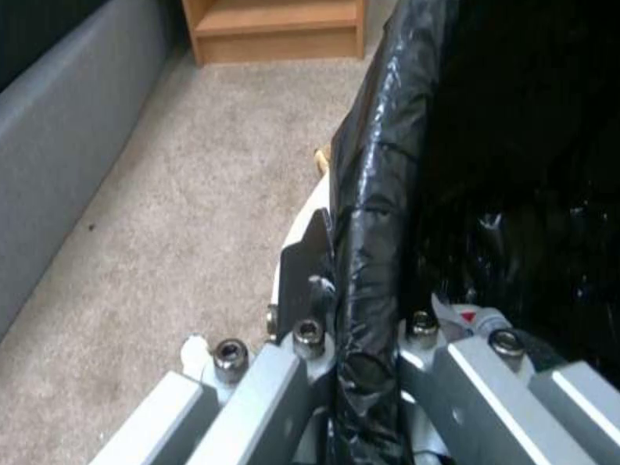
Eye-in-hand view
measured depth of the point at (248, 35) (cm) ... 85.1
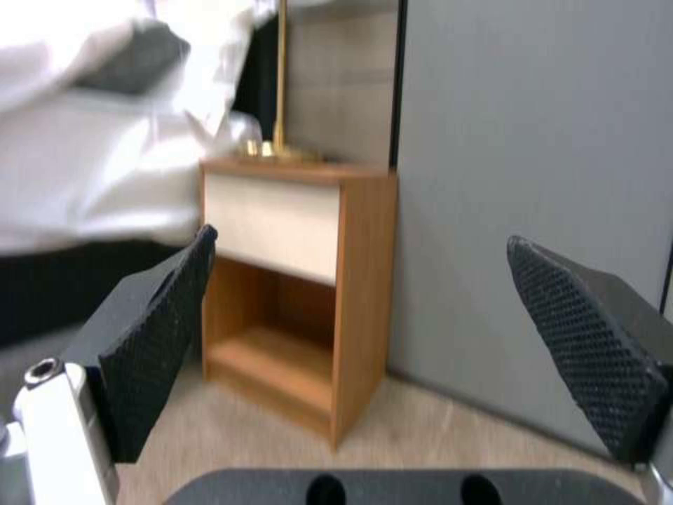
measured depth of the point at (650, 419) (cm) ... 7.0
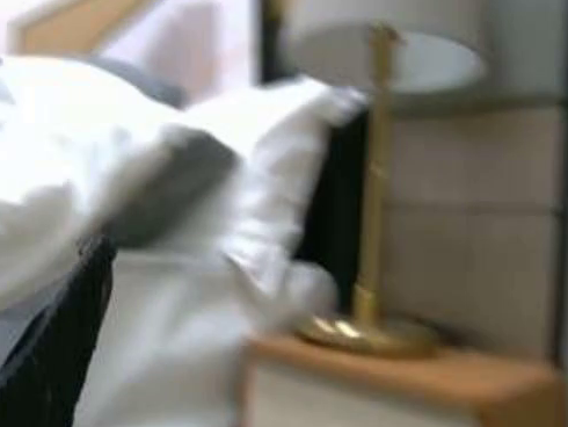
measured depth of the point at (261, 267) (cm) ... 87.0
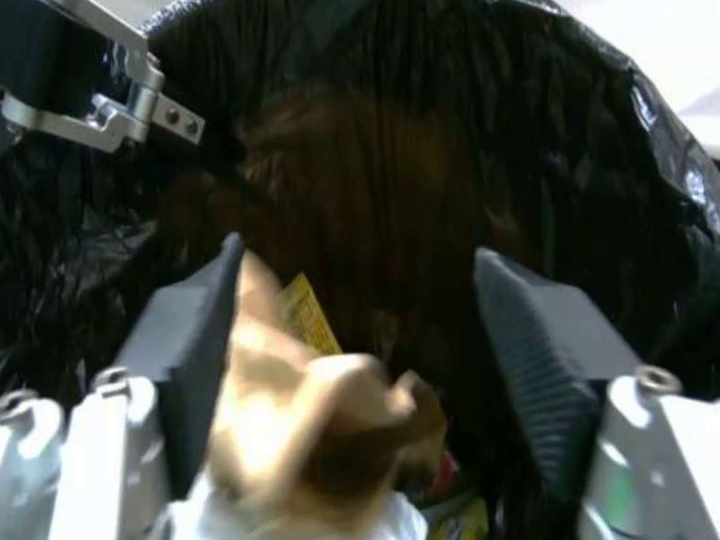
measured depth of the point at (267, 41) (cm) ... 19.7
